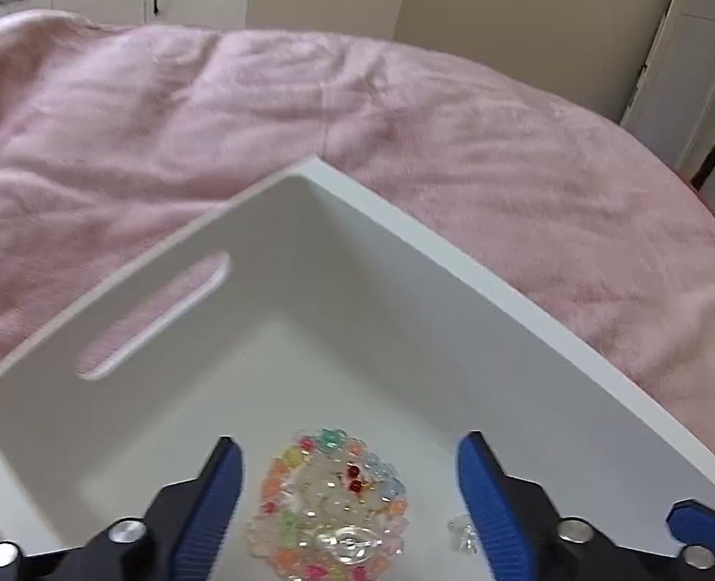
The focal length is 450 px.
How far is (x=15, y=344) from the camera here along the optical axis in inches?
7.61

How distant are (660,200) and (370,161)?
38.5 cm

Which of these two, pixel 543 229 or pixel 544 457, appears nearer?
pixel 544 457

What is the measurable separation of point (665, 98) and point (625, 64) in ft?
0.67

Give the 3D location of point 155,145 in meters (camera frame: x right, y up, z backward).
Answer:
(-0.167, 0.124, -0.337)

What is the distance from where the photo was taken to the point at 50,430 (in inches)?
5.34

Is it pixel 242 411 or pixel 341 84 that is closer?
pixel 242 411

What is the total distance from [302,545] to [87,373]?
11.9 centimetres

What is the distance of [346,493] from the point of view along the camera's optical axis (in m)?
0.20

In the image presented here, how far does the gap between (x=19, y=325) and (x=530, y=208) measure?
397 millimetres

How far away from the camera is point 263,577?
0.546ft

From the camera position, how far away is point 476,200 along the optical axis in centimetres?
36.8

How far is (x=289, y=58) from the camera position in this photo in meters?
0.51

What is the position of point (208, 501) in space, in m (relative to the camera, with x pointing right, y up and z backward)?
(-0.031, -0.044, -0.084)

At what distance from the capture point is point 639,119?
1.25m

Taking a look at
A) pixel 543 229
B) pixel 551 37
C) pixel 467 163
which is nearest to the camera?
pixel 543 229

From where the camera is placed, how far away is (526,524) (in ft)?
0.25

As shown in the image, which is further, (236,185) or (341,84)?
(341,84)

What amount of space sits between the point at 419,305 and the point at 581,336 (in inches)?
6.57

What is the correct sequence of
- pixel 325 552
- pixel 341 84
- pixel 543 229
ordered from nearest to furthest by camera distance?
pixel 325 552, pixel 543 229, pixel 341 84

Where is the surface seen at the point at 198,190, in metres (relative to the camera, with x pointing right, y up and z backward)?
(-0.114, 0.074, -0.310)

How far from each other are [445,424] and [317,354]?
0.08m

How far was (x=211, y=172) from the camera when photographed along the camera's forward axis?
1.071 ft
